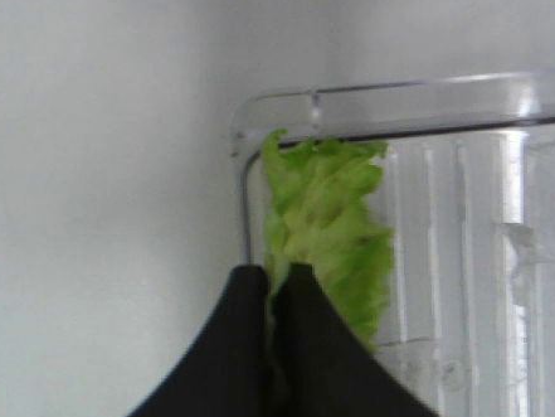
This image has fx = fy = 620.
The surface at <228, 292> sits 10.5 centimetres from the camera.
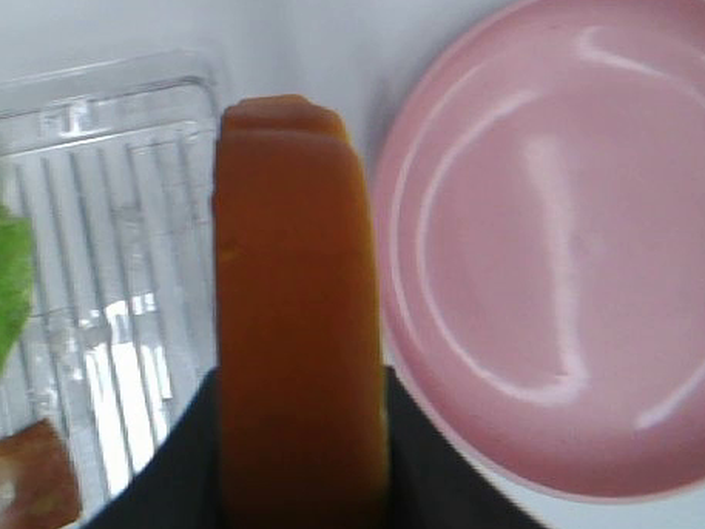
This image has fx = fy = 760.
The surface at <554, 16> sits 32.0 centimetres from the camera.
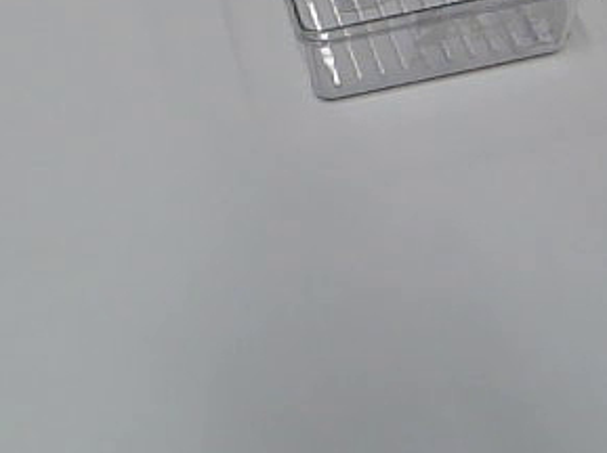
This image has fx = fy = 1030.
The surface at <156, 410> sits 39.2 centimetres from the camera.
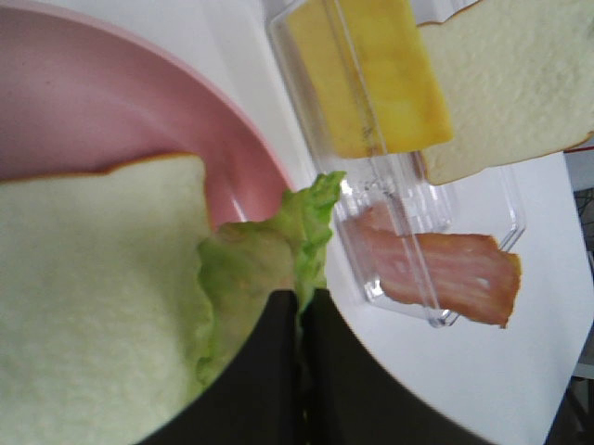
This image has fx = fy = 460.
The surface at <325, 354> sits 8.5 centimetres from the camera.
